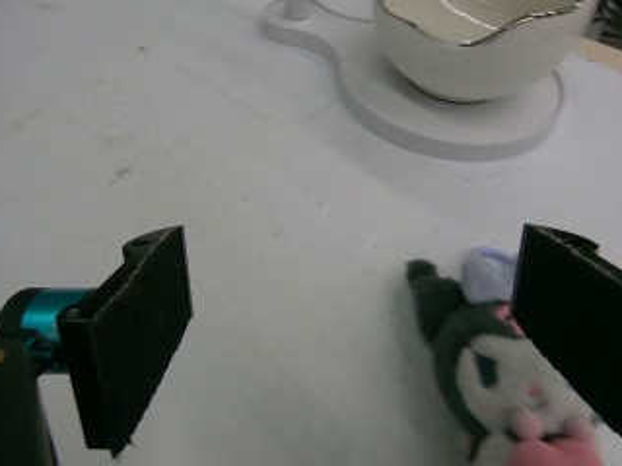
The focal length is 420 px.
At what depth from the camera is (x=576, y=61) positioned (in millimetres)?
357

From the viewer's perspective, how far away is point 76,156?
10.71 inches

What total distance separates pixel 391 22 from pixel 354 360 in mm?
202

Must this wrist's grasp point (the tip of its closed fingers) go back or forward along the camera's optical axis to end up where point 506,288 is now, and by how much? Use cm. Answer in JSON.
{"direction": "forward", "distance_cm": 6.2}

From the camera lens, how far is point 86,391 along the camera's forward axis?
6.5 cm

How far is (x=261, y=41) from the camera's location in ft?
1.179

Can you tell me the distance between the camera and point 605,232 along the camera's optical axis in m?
0.251

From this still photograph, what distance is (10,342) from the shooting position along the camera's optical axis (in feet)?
0.205

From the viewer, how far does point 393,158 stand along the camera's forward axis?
28.2cm

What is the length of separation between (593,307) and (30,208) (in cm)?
27.6

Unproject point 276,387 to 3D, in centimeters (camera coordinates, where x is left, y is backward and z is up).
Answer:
(1.5, -19.0, -7.0)

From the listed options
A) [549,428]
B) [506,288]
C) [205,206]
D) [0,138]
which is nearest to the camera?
[549,428]

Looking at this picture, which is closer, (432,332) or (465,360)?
(465,360)

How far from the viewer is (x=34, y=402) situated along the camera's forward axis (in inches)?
2.01

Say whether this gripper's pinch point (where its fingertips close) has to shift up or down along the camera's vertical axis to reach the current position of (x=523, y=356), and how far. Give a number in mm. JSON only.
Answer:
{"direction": "down", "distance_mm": 38}

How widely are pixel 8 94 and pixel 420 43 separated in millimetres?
297

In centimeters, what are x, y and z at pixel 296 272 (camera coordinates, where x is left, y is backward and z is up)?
(0.8, -22.7, -2.1)

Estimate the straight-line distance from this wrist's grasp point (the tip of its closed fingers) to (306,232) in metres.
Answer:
0.132

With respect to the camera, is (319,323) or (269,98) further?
(269,98)

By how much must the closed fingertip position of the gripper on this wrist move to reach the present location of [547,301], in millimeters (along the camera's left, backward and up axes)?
(-44, 19, -9)

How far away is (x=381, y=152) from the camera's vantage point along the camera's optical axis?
0.936 ft

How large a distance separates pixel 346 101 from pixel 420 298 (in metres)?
0.172

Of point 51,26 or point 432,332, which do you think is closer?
point 432,332

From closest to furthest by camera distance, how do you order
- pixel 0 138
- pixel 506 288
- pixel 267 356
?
pixel 506 288 → pixel 267 356 → pixel 0 138

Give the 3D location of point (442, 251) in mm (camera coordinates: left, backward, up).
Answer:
(-74, -239, -10)

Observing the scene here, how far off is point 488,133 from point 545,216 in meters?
0.066

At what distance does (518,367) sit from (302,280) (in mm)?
110
